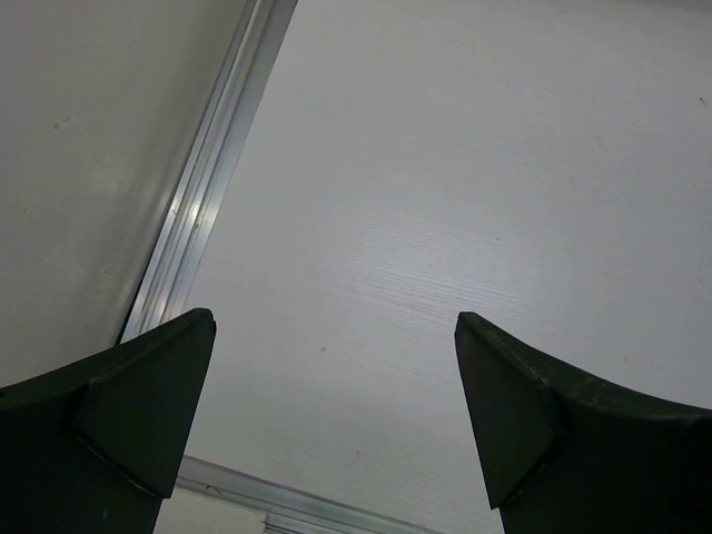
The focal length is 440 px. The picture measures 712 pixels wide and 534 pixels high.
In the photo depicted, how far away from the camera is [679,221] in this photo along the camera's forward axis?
0.468m

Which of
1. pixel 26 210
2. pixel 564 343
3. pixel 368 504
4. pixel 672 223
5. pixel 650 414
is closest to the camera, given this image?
pixel 650 414

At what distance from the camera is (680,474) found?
52 mm

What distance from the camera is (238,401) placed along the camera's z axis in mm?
431

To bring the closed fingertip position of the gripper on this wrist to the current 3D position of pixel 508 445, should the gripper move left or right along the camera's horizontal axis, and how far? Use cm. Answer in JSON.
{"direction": "right", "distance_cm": 4.2}

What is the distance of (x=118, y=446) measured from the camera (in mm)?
91

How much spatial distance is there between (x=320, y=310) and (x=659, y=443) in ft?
1.329

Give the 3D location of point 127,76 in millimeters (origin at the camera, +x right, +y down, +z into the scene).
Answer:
(-206, -182, 404)

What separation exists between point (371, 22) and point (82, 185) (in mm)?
384

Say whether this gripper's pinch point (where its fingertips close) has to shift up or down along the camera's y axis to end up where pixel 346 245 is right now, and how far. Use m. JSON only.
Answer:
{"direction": "up", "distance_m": 0.044}

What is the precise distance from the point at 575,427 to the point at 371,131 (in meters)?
0.468

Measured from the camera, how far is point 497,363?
106 millimetres

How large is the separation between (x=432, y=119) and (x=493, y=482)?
457mm

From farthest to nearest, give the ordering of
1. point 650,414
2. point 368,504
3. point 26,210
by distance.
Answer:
1. point 368,504
2. point 26,210
3. point 650,414

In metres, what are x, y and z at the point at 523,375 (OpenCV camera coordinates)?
(0.036, 0.022, 0.090)

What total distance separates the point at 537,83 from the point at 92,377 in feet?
1.849

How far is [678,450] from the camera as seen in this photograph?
0.162ft

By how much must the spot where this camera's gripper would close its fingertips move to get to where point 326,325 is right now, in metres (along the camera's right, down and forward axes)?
(-0.016, 0.039, 0.297)

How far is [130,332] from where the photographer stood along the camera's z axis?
0.457 m

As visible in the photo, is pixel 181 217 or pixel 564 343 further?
pixel 181 217

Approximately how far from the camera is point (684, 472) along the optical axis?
0.052m

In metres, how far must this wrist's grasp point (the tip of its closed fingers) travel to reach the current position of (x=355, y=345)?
0.298

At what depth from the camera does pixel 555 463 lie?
78 millimetres

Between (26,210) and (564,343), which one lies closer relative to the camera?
(26,210)

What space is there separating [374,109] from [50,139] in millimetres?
325

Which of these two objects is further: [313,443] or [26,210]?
[313,443]

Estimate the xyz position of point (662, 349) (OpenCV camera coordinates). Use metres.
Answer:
(0.317, 0.079, 0.435)
